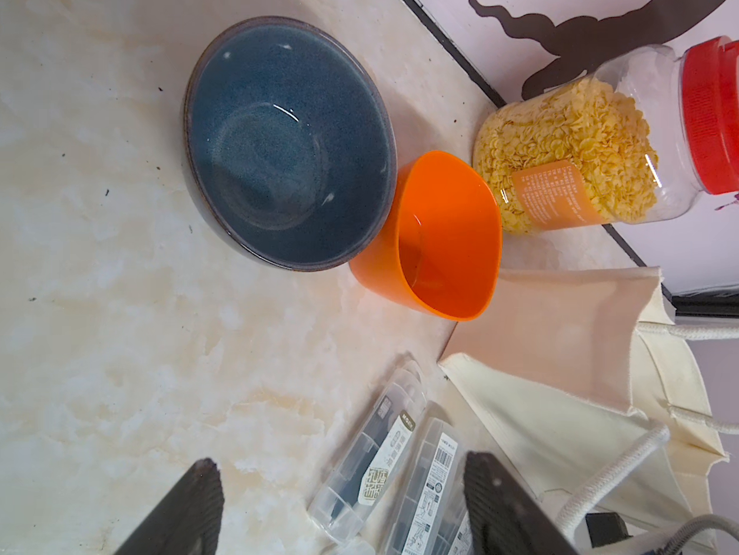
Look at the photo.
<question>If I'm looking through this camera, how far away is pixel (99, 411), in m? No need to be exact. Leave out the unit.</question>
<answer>0.21</answer>
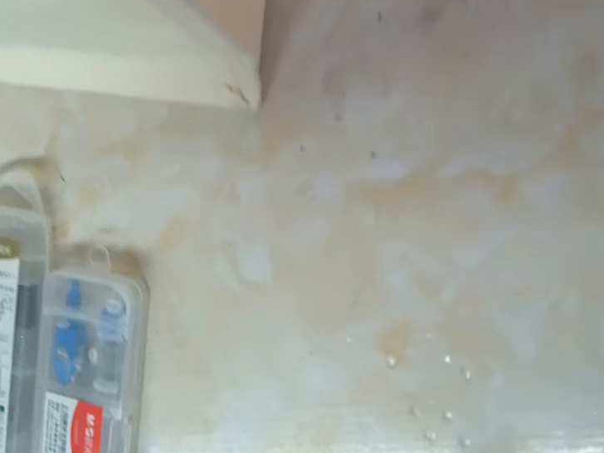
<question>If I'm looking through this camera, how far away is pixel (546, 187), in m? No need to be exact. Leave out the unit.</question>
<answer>0.20</answer>
